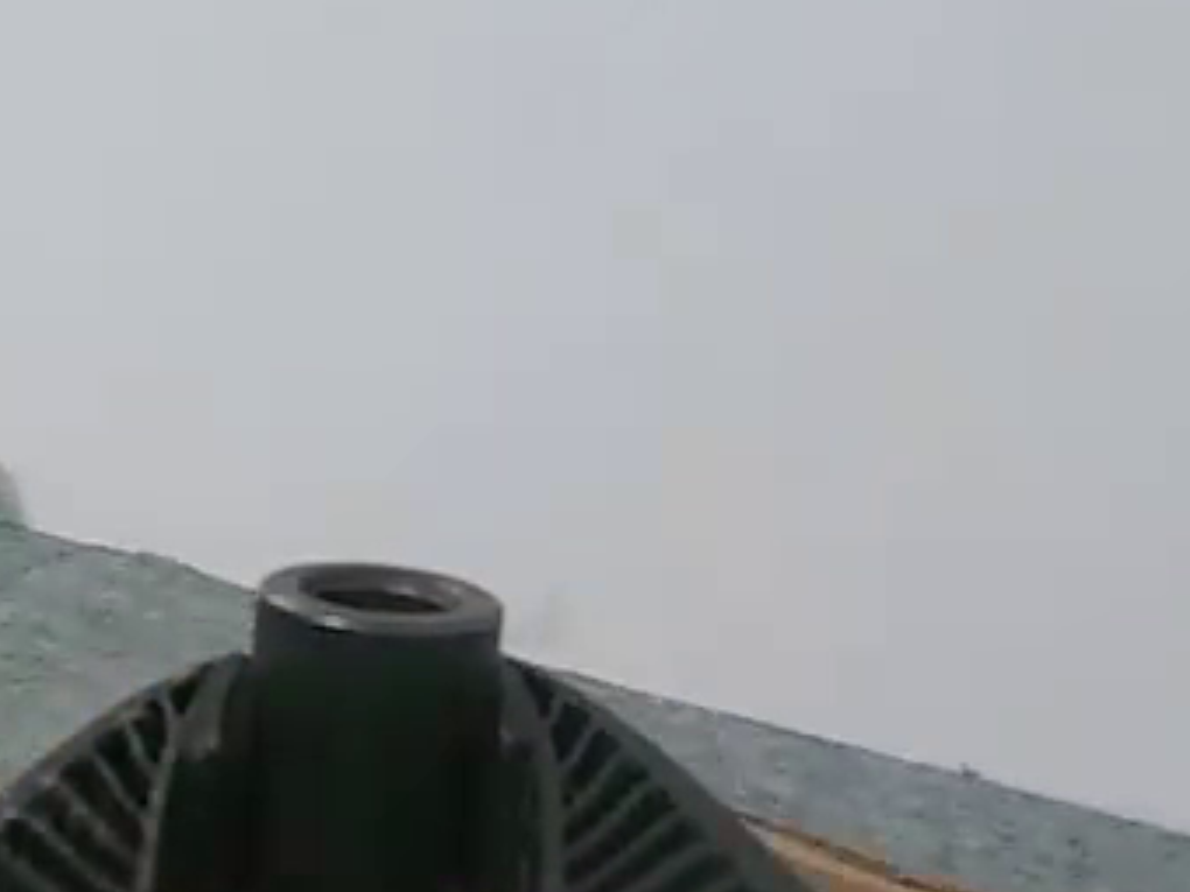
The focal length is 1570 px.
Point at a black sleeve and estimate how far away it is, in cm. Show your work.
Position in the image: (362, 809)
Edges: (247, 818), (491, 841)
Size in pixels = √((491 - 247)² + (841 - 818)²) = 245 px
Real size ≈ 1.9 cm
Distance from the camera = focal length × real size / size in pixels = 1570 × 1.9 / 245 = 12.2 cm
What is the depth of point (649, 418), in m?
0.391
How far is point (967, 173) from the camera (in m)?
0.348
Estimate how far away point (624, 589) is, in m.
0.403
